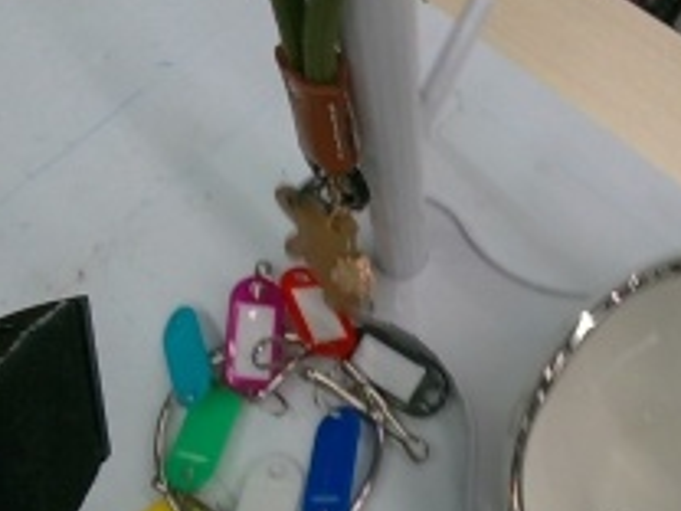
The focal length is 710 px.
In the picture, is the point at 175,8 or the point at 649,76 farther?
the point at 175,8

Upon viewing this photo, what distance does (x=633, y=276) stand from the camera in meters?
0.187

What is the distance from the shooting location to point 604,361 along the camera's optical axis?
0.199 metres

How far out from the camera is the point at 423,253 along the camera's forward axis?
0.274m

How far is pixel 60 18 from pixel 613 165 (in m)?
0.290

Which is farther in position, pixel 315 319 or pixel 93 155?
pixel 93 155

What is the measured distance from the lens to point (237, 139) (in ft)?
1.102

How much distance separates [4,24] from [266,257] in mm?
207

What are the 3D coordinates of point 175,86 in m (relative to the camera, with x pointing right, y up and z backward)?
(-0.080, 0.082, -0.354)

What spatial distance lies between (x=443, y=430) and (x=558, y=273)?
0.078 meters

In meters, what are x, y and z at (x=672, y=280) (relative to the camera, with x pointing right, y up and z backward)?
(0.087, -0.007, -0.184)

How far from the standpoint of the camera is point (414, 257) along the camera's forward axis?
10.56 inches

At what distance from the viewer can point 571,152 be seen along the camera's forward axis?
0.311 meters

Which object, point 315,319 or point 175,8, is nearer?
point 315,319

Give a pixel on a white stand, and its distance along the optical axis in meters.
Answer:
(384, 83), 0.182 meters

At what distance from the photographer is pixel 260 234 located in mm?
313

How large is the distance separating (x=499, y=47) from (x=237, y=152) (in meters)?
0.142

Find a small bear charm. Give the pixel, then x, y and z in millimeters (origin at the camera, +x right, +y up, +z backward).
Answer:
[319, 214], at (-6, 12, -223)

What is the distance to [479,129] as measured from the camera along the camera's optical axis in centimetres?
32.2
